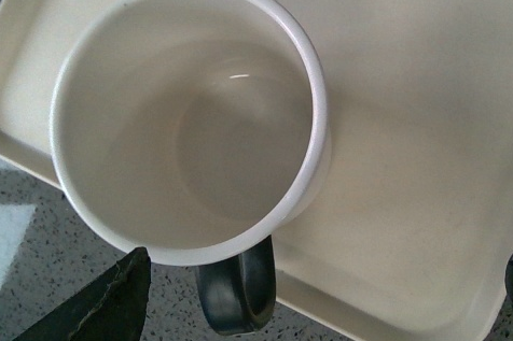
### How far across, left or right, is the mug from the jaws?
left by 6.3 cm

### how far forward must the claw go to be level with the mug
12.8 cm

